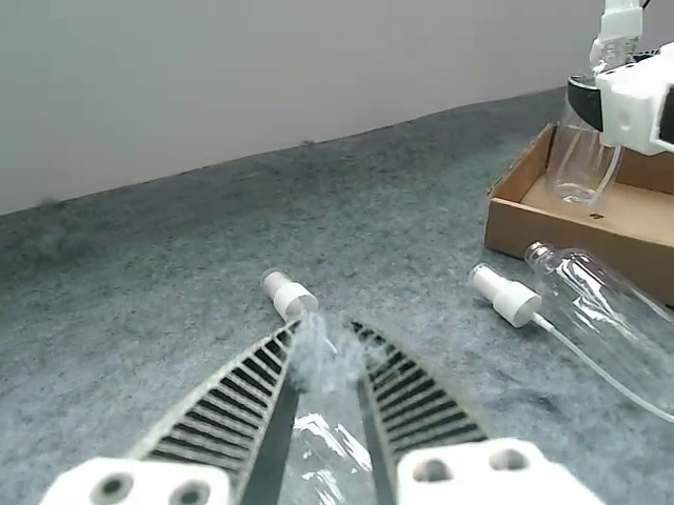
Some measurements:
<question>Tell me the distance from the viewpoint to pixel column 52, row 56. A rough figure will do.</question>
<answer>37 cm</answer>
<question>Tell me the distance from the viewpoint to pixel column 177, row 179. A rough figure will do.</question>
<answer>45 cm</answer>
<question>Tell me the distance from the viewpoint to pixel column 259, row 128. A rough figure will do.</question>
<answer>47 cm</answer>
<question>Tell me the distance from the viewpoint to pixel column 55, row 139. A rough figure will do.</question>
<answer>40 cm</answer>
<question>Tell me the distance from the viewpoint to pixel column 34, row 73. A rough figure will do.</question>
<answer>37 cm</answer>
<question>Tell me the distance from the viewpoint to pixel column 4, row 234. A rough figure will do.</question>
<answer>39 cm</answer>
